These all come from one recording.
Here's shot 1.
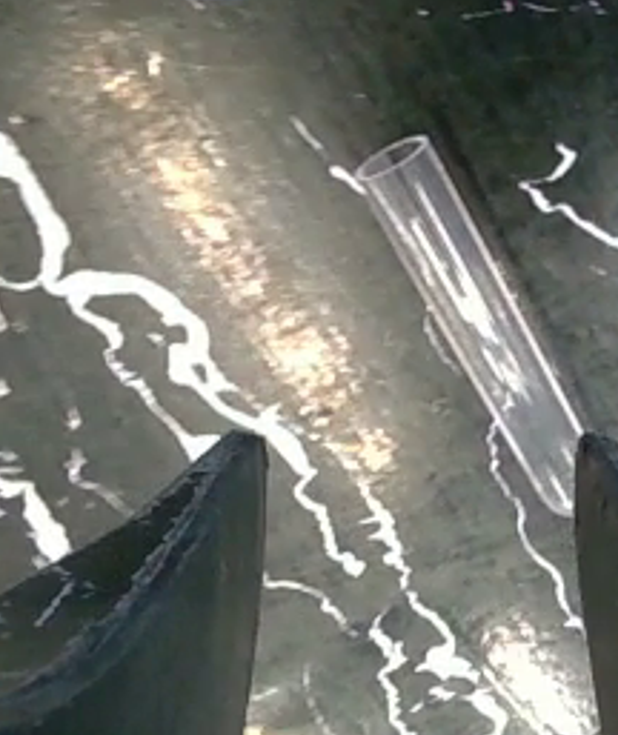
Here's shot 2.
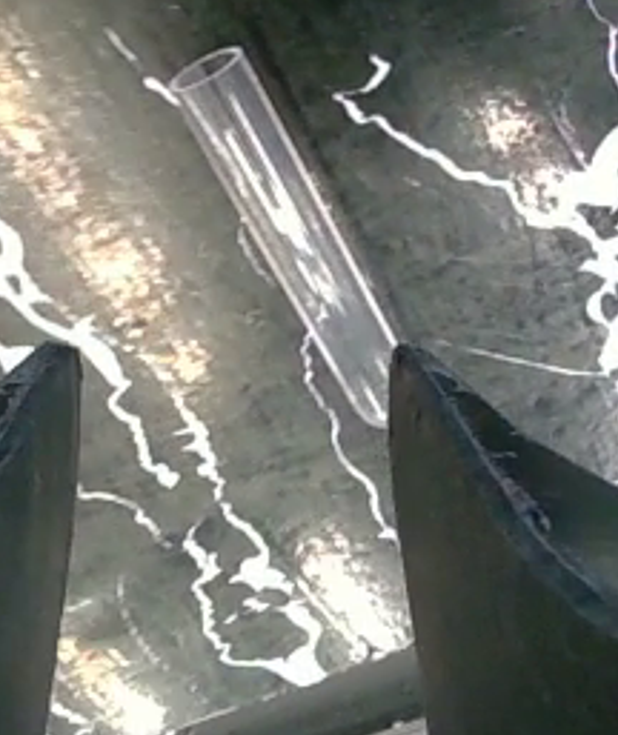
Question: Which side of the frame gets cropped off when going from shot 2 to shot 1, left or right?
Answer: Right.

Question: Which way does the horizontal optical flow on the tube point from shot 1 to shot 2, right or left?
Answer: Left.

